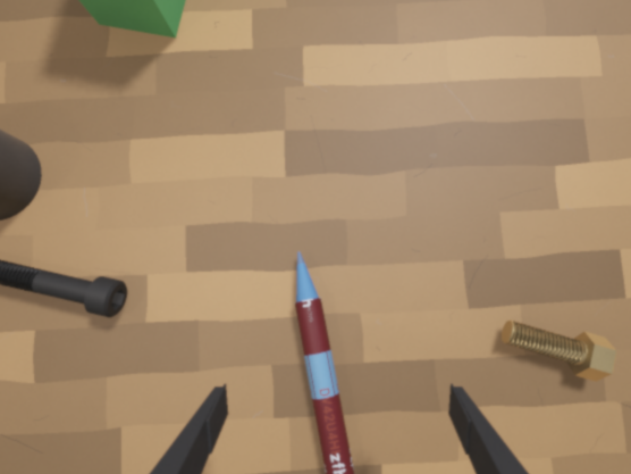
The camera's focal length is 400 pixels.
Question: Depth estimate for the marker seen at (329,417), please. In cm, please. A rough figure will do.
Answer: 18 centimeters

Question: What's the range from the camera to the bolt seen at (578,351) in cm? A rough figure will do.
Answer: 18 centimeters

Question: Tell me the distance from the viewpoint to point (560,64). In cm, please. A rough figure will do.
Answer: 22 centimeters

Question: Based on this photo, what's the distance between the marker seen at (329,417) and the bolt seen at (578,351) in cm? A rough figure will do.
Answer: 12 centimeters

